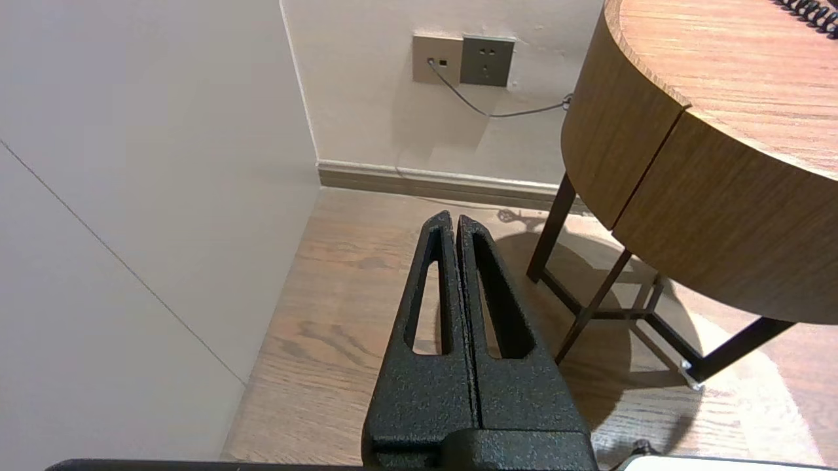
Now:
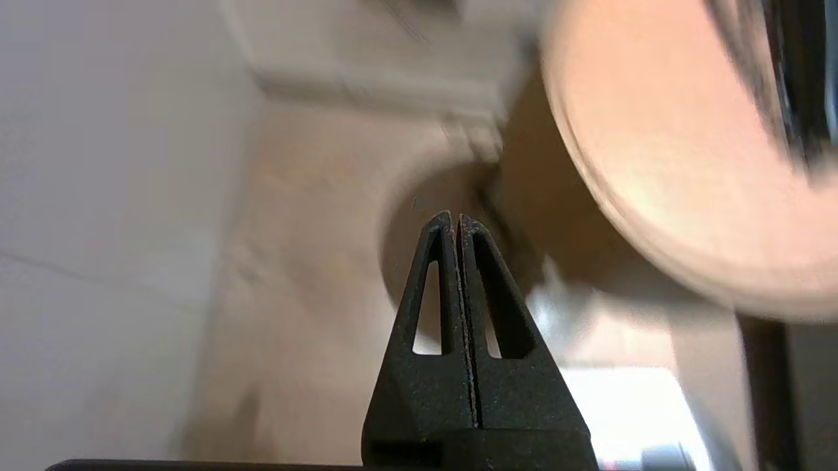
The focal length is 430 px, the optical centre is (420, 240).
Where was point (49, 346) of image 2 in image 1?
[80, 308]
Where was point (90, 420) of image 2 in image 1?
[93, 426]
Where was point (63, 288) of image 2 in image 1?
[112, 255]
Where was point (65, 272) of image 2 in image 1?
[119, 240]
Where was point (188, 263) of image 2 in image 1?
[237, 301]
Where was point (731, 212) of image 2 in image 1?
out of view
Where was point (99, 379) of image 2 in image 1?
[117, 379]
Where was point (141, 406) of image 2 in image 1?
[152, 441]
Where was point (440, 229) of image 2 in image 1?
on the gripper
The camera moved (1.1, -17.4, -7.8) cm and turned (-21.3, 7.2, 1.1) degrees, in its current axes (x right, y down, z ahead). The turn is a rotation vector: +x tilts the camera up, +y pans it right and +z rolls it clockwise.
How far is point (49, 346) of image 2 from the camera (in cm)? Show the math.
Match in image 1: (80, 308)
Lens distortion: small
Corrected for the turn = (80, 308) rotated by (21.3, -7.2, -1.1) degrees = (-21, 152)
Shift in y = 152 − 346 = -194 px
Pixels from centre = 152 − 240 = -88 px
Depth = (focal length × move down − pixels from centre × move ahead) ÷ shift = (430 × (-17.4) − (-88) × (-7.8)) ÷ (-194) = (-7482 − 686.4) ÷ (-194) = -8168.4 ÷ (-194) = 42.1 cm
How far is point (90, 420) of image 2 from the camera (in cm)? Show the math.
Match in image 1: (93, 426)
Lens distortion: small
Corrected for the turn = (93, 426) rotated by (21.3, -7.2, -1.1) degrees = (37, 272)
Shift in y = 272 − 420 = -148 px
Pixels from centre = 272 − 240 = 32 px
Depth = (focal length × move down − pixels from centre × move ahead) ÷ shift = (430 × (-17.4) − 32 × (-7.8)) ÷ (-148) = (-7482 − (-249.6)) ÷ (-148) = -7232.4 ÷ (-148) = 48.9 cm
